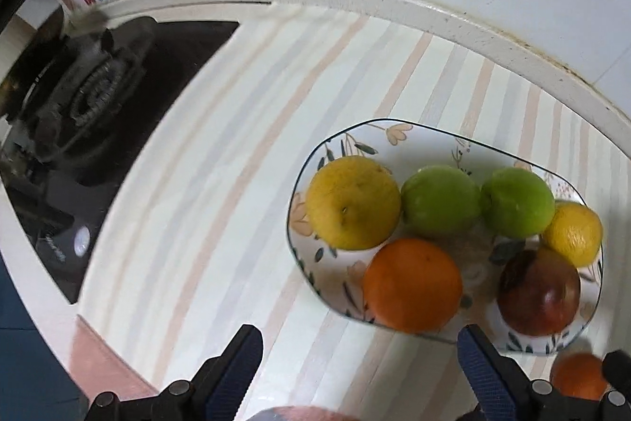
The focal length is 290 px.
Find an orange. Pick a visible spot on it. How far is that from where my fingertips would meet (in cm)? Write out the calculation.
Where the fingertips would meet: pixel (358, 323), depth ≈ 13.1 cm
Orange: pixel (413, 282), depth ≈ 16.2 cm
Ahead = object depth - fingertip depth = 16.2 - 13.1 = 3.1 cm
Right of the fingertips ≈ 3.1 cm
Down from the fingertips ≈ -1.6 cm
Distance = sqrt(ahead^2 + right^2 + down^2) = sqrt(3.1^2 + 3.1^2 + (-1.6)^2) = 4.7 cm
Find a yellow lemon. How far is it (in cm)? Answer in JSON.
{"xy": [352, 196], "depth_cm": 15.8}
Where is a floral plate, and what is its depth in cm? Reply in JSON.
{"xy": [402, 147], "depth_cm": 22.6}
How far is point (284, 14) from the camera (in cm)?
27.6
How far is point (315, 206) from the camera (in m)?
0.167
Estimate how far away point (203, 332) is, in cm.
20.9
